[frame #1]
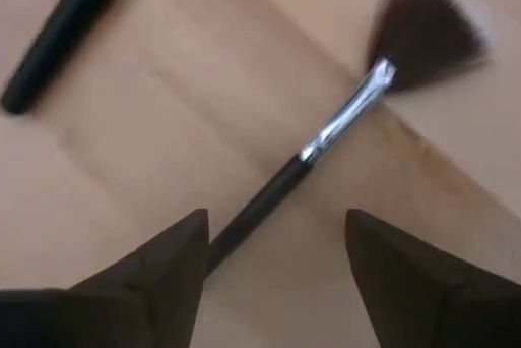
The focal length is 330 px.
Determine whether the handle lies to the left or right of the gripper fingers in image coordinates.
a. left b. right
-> a
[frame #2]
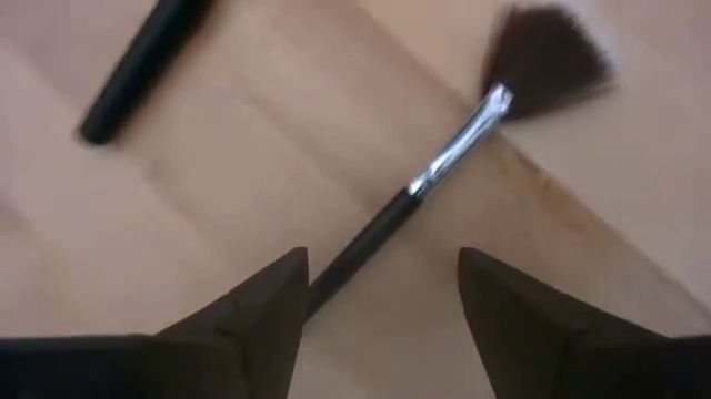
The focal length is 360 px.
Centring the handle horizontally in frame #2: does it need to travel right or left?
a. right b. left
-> a
